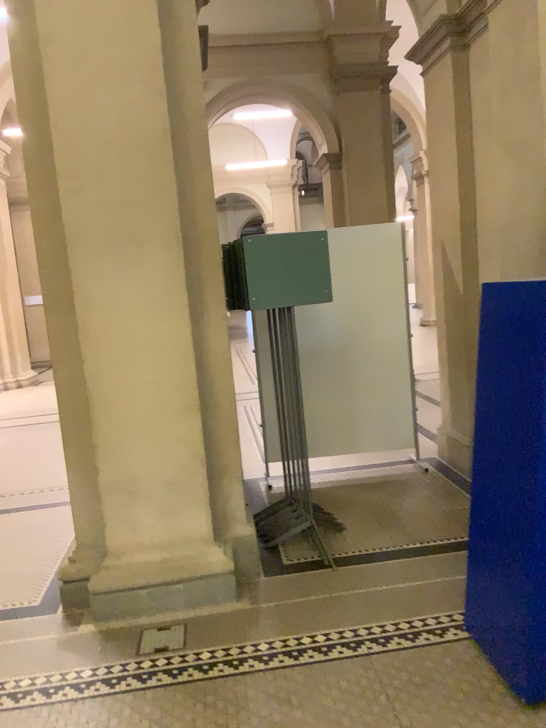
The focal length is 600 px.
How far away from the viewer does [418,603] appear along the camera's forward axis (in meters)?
2.81

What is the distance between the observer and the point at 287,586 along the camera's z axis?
308 cm

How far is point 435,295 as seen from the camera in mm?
4781

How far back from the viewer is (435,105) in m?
4.55

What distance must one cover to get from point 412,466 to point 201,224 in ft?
9.08

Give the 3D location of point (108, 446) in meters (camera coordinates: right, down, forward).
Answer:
(-0.80, 0.41, 2.92)

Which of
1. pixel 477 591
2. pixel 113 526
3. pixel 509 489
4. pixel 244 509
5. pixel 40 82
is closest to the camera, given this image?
pixel 509 489

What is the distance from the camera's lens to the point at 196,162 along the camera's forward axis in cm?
297

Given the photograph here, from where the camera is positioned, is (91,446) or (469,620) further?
(91,446)

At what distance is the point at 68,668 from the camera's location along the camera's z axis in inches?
101

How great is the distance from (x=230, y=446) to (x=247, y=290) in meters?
0.86

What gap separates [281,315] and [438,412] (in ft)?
6.38

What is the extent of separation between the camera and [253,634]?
269 cm

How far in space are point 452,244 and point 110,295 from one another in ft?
8.94

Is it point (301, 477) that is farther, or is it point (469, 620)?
point (301, 477)

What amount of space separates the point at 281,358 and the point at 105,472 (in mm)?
1190

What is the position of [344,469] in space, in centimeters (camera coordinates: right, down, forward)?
(55, 85, 478)

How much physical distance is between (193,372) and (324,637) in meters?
1.35

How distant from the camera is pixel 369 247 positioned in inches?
185

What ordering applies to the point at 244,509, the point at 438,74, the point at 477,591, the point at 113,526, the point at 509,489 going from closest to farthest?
the point at 509,489
the point at 477,591
the point at 113,526
the point at 244,509
the point at 438,74

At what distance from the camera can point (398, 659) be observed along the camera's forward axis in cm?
242

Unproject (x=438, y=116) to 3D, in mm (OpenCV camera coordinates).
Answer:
(1230, -1842, 4543)

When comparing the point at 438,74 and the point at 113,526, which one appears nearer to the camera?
the point at 113,526
